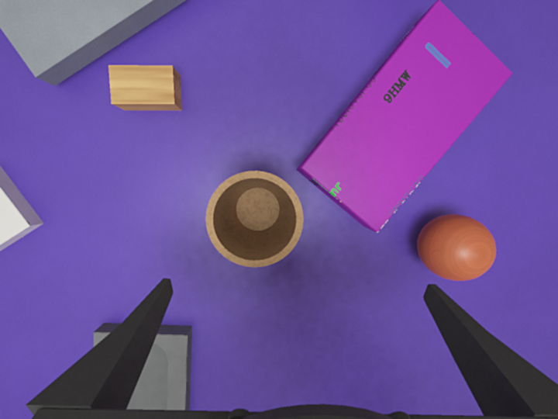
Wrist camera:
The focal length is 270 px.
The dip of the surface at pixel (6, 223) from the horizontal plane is 0°.
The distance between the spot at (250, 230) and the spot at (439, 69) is 15.2 cm.
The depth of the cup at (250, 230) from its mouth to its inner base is 5.1 cm.
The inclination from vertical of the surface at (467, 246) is 67°.
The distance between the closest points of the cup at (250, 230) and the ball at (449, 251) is 8.5 cm.
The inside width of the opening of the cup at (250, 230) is 4.2 cm.
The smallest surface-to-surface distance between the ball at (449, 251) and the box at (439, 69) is 2.6 cm.
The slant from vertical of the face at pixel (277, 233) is 9°.
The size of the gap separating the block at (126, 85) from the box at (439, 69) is 8.5 cm.
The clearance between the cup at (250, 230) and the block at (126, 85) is 6.1 cm.
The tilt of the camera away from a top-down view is 7°.
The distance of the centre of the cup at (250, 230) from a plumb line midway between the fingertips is 3.3 cm.
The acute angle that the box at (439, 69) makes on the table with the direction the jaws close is 52°.
